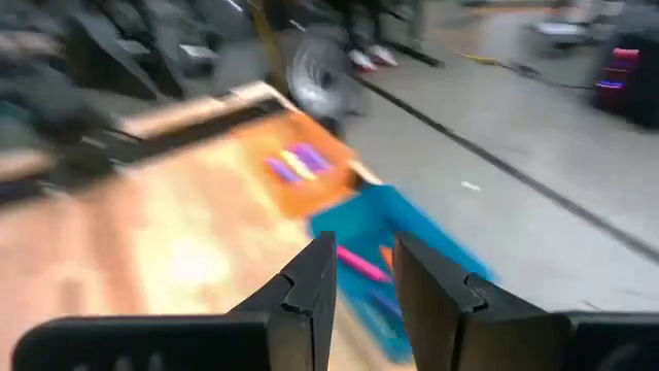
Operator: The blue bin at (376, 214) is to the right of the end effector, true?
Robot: yes
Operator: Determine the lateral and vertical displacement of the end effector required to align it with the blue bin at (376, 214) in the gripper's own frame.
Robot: right by 45 millimetres, down by 142 millimetres
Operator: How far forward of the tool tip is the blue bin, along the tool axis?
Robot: 319 millimetres
